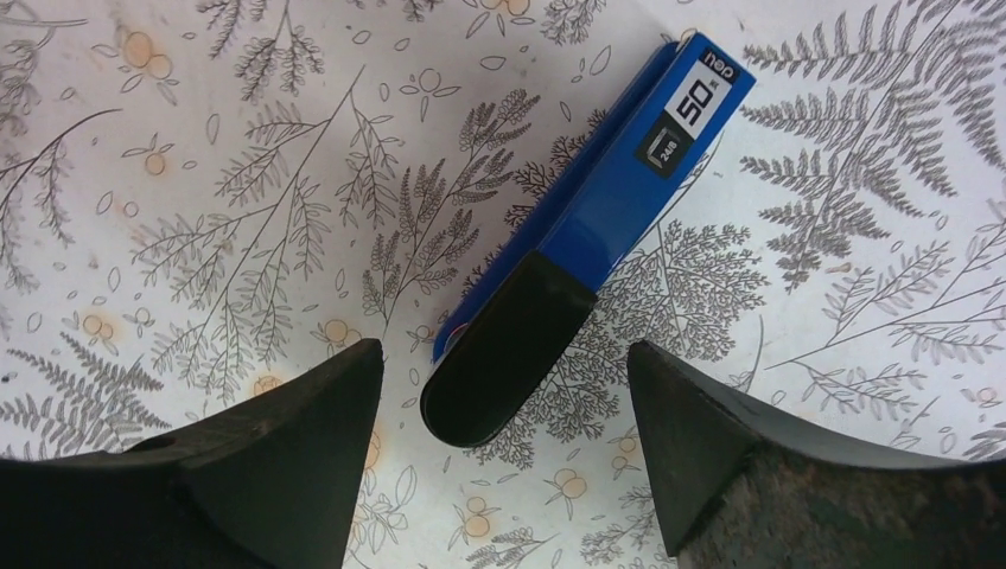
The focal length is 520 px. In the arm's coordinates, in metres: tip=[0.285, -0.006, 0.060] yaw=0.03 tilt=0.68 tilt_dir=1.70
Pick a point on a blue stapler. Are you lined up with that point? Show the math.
Blue stapler: pixel (511, 326)
Going straight down, the gripper lands at: (505, 353)
Gap right in the image ≈ 0.002 m
Gap up in the image ≈ 0.007 m
Image right, in the arm's axes = (cos(yaw), sin(yaw)) = (cos(0.03), sin(0.03)) = (1.000, 0.030)
Image up, in the arm's axes = (-sin(yaw), cos(yaw)) = (-0.030, 1.000)
Move = gap right * image right + gap up * image up = 0.002 * (1.000, 0.030) + 0.007 * (-0.030, 1.000) = (0.002, 0.007) m
Target = tip + move = (0.285, -0.006) + (0.002, 0.007) = (0.287, 0.001) m
Distance to move = sqrt(0.002^2 + 0.007^2) = 0.007 m
Lined up (within 0.02 m)? 0.007 < 0.02, so yes
